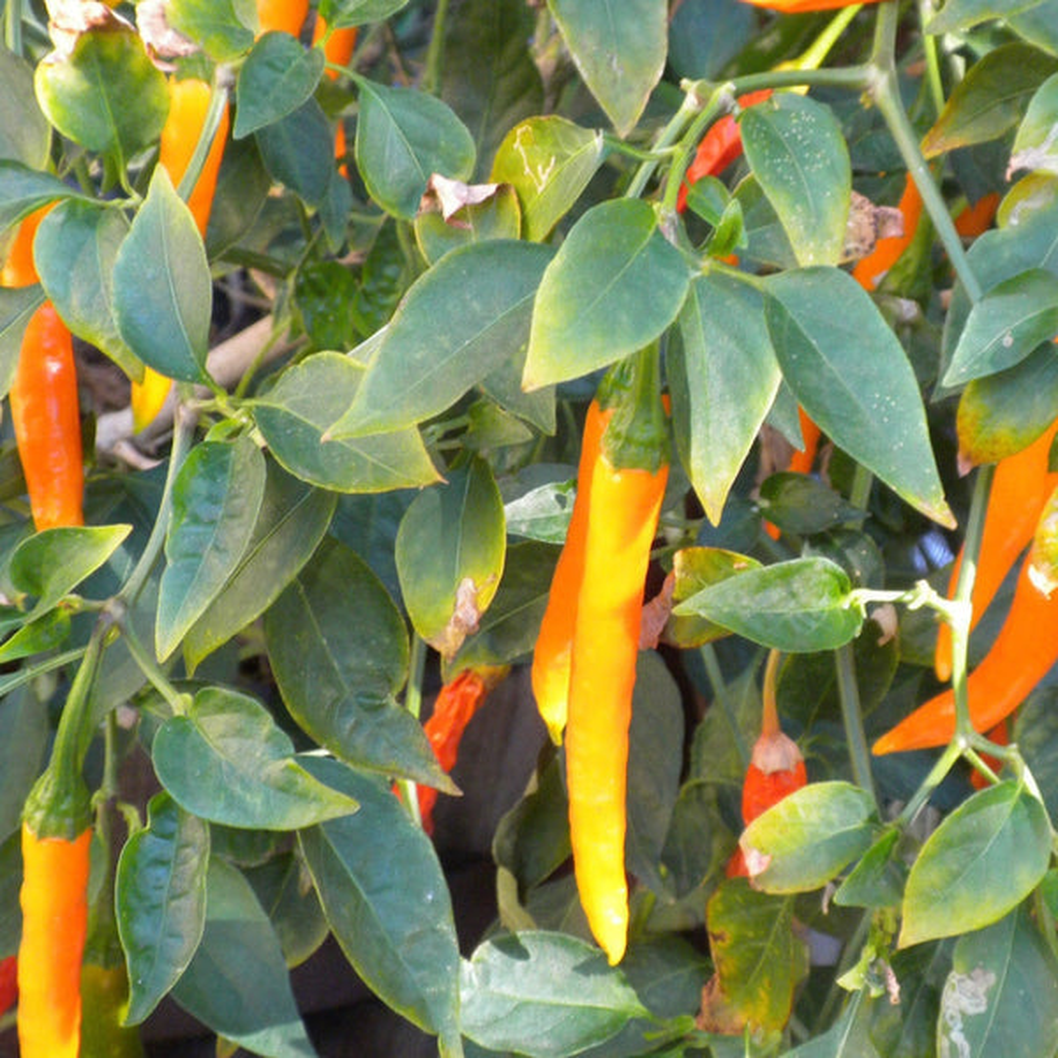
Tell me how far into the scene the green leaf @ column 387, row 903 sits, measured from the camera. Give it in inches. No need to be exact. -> 18 in.
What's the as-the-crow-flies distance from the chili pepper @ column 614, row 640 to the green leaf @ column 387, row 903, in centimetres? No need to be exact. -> 8 cm.
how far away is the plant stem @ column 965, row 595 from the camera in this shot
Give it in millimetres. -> 445 mm.
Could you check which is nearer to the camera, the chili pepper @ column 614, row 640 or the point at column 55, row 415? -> The chili pepper @ column 614, row 640.
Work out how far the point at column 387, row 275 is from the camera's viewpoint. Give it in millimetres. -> 547 mm.
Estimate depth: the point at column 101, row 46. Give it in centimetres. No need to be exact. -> 43 cm.
